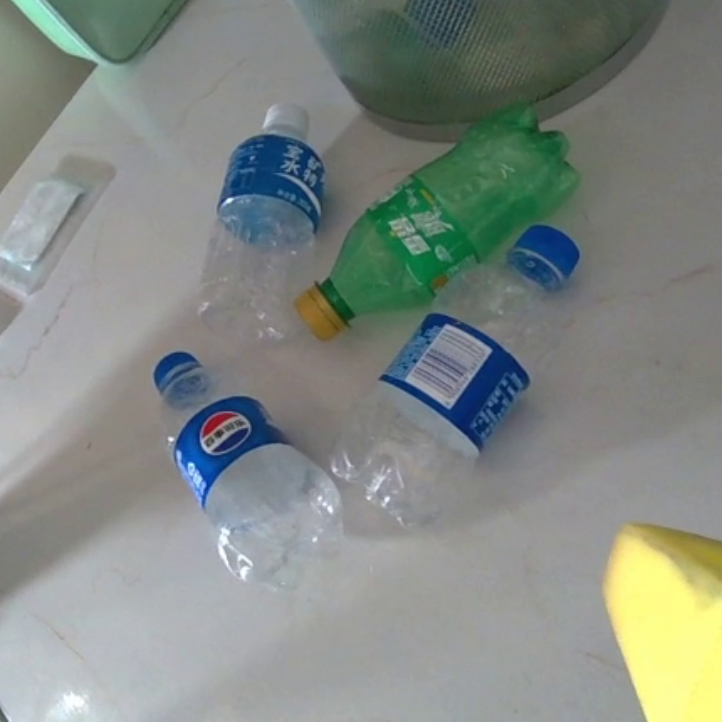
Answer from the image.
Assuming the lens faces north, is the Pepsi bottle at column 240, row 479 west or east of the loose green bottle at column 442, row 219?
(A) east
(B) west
B
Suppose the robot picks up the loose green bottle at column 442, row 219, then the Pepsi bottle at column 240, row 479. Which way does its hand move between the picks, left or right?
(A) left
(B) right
A
